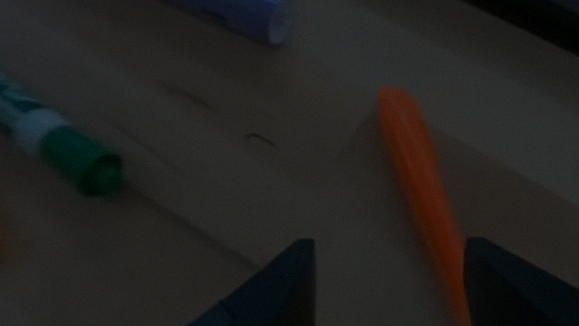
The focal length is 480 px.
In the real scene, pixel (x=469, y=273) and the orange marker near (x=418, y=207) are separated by 6 centimeters, point to point.
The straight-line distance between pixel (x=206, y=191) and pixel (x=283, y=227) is 3 centimeters.
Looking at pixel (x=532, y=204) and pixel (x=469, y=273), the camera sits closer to pixel (x=469, y=273).
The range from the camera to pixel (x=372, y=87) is 18 centimeters.
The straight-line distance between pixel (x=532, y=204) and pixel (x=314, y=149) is 8 centimeters.
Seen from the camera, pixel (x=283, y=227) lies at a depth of 17 centimeters.
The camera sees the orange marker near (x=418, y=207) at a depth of 16 centimeters.
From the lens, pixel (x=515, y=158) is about 16 centimeters away.
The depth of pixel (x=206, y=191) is 18 centimeters.
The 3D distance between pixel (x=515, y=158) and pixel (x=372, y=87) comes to 6 centimeters.
